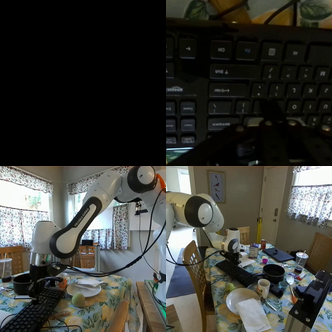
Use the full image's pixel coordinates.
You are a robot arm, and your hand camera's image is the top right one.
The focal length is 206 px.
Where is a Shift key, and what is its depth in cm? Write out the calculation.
Pixel: (234, 72)
Edges: (210, 71), (259, 72)
Span in pixels = √((259 - 210)² + (72 - 71)²) = 49 px
Actual span ≈ 4.8 cm
Depth = focal length · actual span / span in pixels = 206 · 4.8 / 49 = 20.2 cm
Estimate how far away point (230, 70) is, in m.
0.197
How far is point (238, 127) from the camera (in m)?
0.119
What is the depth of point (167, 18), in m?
0.175
